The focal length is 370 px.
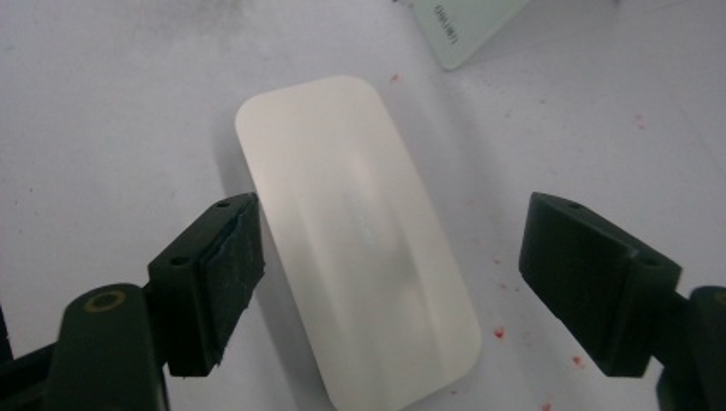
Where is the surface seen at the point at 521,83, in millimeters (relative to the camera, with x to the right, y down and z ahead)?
(89, -68, 207)

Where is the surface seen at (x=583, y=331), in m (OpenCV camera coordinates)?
(0.045, 0.026, 0.076)

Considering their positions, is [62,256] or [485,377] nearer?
[62,256]

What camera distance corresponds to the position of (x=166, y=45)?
0.566ft

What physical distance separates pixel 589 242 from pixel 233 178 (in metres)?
0.136

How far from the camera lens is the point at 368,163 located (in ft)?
0.495

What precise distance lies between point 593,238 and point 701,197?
0.662 ft

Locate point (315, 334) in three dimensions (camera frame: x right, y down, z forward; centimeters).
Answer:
(-1.7, 4.6, 13.2)

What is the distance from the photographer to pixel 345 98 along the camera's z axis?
6.23 inches

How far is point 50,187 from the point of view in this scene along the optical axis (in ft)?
0.483

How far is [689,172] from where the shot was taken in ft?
0.704

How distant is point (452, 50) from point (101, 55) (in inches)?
6.54

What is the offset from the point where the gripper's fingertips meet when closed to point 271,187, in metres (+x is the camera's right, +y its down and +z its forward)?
(-0.043, -0.013, 0.028)

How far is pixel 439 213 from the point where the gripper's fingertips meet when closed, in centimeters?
7.1

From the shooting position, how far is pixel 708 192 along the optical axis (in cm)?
21.4

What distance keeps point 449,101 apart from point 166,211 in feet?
0.475

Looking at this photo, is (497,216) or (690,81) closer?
(497,216)

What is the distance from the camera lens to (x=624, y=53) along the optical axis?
0.228 metres

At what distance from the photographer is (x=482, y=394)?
6.31 inches

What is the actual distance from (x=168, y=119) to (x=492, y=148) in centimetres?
15.6

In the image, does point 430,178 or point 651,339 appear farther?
point 430,178

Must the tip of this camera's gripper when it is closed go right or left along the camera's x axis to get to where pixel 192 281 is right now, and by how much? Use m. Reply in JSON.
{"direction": "left", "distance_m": 0.038}

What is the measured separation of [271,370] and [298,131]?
0.315 ft

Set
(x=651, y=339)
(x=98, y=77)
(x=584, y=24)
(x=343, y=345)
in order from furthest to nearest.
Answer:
(x=584, y=24) > (x=98, y=77) > (x=343, y=345) > (x=651, y=339)

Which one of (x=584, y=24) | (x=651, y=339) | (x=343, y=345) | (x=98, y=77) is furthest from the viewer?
(x=584, y=24)

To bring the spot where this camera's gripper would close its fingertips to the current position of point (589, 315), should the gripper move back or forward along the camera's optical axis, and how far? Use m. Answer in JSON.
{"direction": "back", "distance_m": 0.038}

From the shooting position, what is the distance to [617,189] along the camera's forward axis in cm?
20.2
